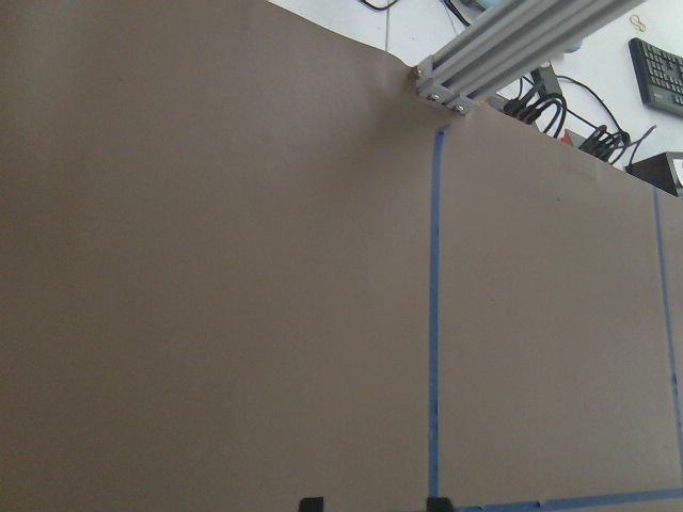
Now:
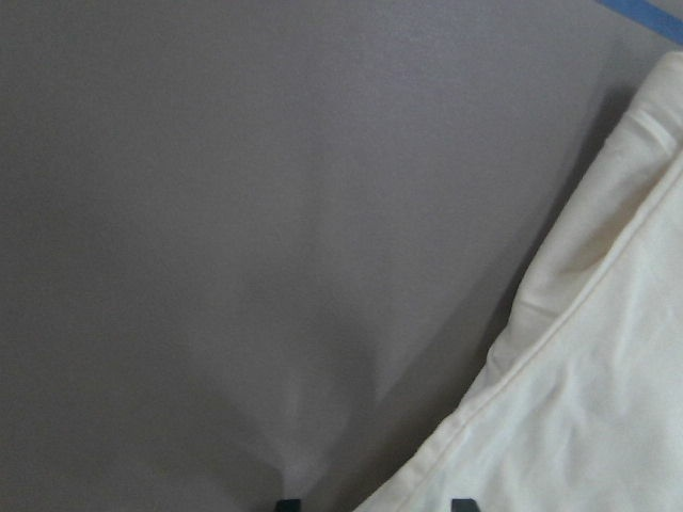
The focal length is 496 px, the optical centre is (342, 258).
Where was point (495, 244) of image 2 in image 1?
out of view
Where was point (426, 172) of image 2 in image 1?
out of view
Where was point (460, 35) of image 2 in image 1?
out of view
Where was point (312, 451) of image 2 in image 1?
out of view
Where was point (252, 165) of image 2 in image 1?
out of view
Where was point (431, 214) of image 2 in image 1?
out of view
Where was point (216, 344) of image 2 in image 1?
out of view
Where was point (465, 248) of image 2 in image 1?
out of view
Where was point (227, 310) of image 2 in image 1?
out of view
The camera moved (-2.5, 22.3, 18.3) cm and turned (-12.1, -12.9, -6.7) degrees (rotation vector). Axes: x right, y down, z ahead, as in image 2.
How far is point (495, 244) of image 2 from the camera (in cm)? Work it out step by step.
In image 1: out of view, so can't triangulate
Depth: about 17.7 cm
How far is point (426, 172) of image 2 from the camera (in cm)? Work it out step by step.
In image 1: out of view, so can't triangulate
Depth: about 16.7 cm
